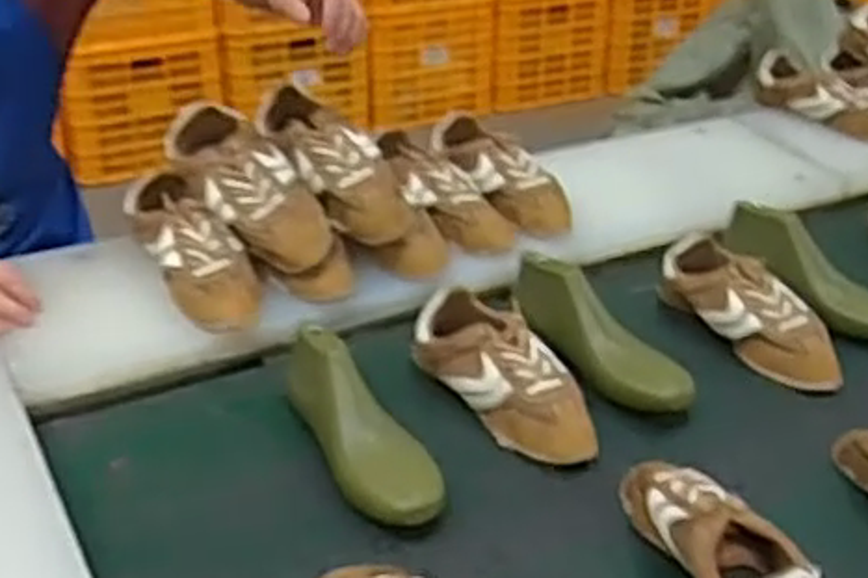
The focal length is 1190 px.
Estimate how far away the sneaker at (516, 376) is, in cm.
112.9
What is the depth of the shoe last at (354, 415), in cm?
104.1
